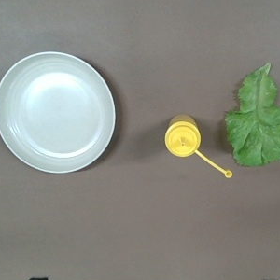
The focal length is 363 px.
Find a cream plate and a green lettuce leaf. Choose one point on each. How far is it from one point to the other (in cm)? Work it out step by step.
Cream plate: at (54, 111), depth ≈ 60.7 cm
Green lettuce leaf: at (260, 120), depth ≈ 60.2 cm
Difference across the image ≈ 34.5 cm
Depth difference = 60.7 - 60.2 = 0.5 cm
Total distance = √(difference across the image² + depth difference²) = √(34.5² + 0.5²) = 34.5 cm
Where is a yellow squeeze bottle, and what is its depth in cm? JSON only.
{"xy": [182, 136], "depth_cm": 47.0}
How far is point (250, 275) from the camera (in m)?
0.678
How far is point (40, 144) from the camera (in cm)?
61.8
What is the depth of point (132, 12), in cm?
58.1
